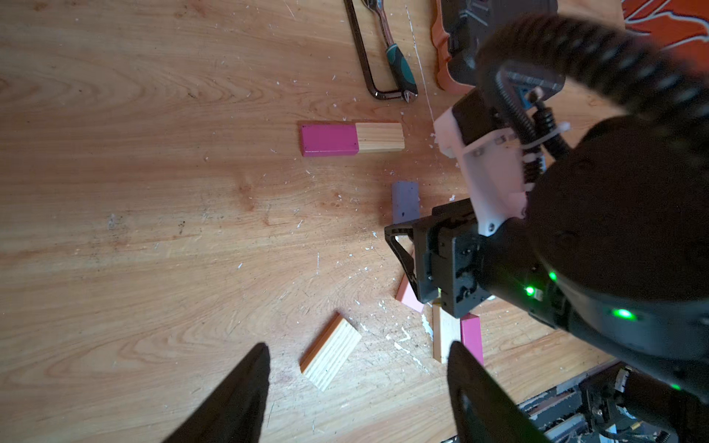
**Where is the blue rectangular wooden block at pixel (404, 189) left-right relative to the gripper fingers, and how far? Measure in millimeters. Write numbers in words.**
Right: fifty-six millimetres.

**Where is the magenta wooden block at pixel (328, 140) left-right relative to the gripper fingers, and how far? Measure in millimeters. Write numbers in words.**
Left: thirty-one millimetres.

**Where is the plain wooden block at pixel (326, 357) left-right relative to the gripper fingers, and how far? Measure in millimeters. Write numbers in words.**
Left: thirty-one millimetres.

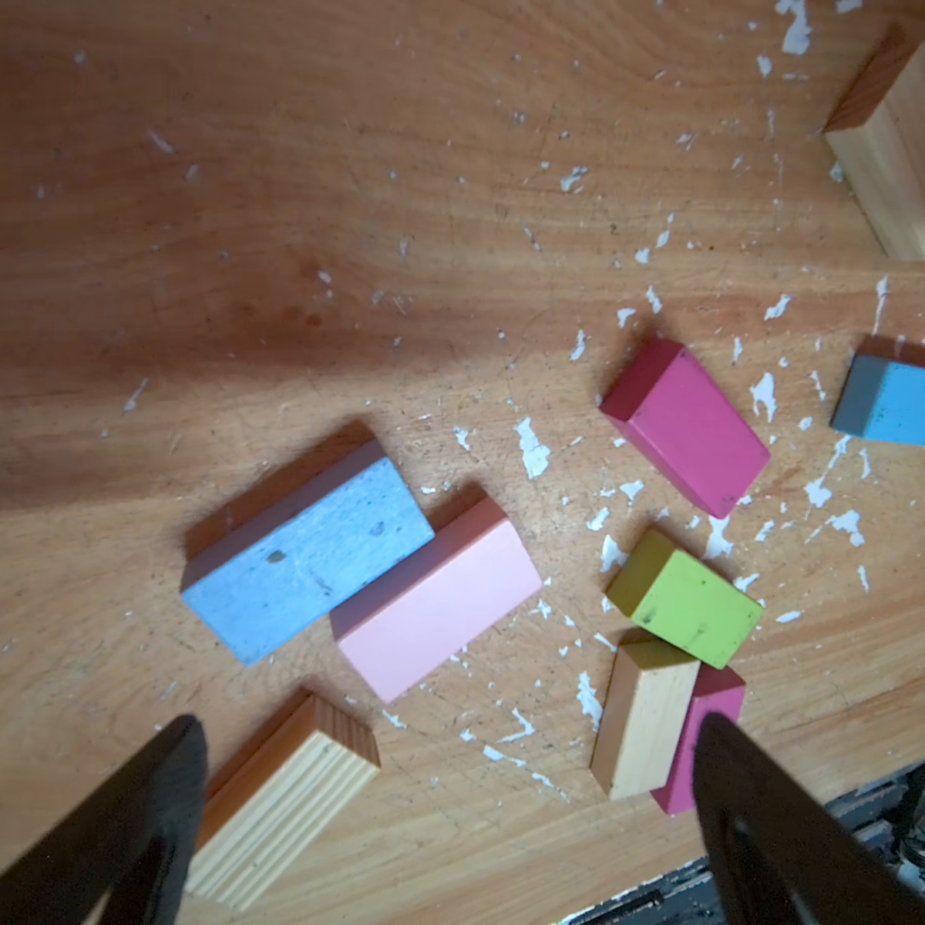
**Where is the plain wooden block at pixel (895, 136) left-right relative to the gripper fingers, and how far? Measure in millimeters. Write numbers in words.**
Right: one hundred thirty-nine millimetres.

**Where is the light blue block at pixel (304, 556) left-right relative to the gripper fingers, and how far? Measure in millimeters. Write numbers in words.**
Left: thirty-seven millimetres.

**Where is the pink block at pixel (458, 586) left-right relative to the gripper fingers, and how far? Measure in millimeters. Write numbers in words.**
Right: three millimetres.

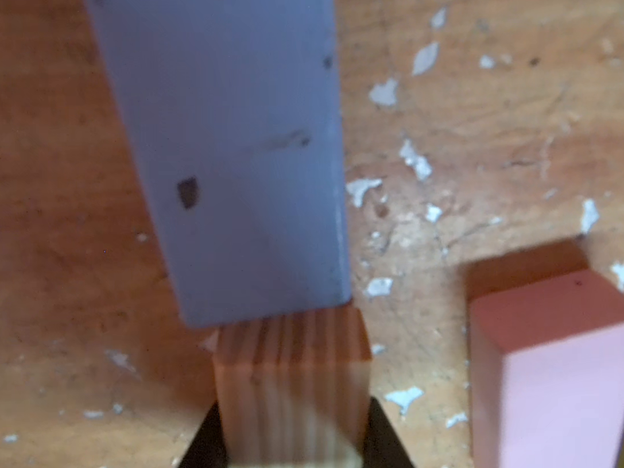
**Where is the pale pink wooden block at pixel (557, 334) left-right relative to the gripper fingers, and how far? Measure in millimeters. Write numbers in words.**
Right: fifty-two millimetres.

